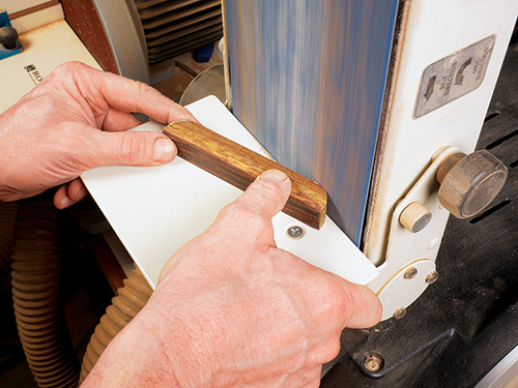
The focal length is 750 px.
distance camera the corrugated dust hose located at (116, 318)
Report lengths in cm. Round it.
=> 59 cm
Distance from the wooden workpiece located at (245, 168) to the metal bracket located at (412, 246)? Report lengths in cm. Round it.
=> 12 cm
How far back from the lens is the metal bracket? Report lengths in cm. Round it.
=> 47 cm
